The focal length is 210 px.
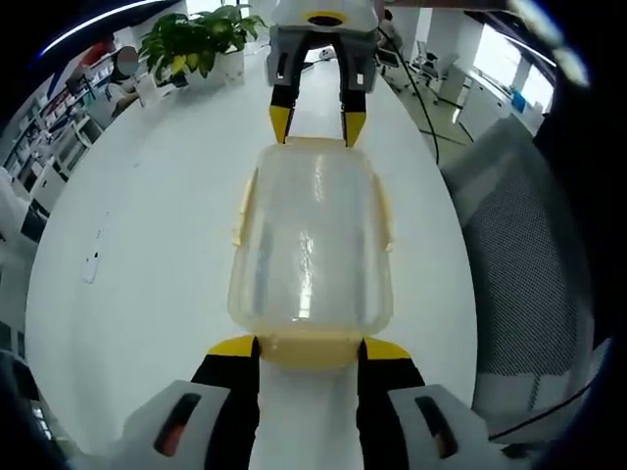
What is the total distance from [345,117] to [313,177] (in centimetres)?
6.8

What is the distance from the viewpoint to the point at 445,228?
24.8 cm

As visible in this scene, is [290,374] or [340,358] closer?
[340,358]

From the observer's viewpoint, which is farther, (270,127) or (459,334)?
(270,127)

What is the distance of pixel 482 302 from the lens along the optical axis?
218mm

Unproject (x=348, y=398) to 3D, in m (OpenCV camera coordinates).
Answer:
(0.037, 0.153, 0.159)

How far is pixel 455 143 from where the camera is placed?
5.763 feet

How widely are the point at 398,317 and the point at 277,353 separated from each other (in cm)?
14.5

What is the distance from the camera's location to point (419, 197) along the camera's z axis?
271mm

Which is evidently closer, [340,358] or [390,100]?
[340,358]

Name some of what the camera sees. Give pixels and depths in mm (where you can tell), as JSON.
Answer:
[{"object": "white table", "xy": [147, 215], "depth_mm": 250}, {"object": "clear plastic food container", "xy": [312, 235]}, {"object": "potted plant", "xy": [201, 39]}, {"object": "yellow end latch", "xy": [310, 351], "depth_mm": 106}, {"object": "grey mesh chair", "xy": [528, 255]}]

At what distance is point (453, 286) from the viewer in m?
0.211

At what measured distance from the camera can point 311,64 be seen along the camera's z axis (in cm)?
53.9

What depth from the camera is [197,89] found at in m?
0.456

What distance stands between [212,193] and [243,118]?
20.5cm

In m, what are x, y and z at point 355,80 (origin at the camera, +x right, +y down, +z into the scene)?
(0.040, -0.142, 0.139)

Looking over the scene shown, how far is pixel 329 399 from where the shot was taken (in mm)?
158

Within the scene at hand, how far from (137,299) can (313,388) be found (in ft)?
0.789
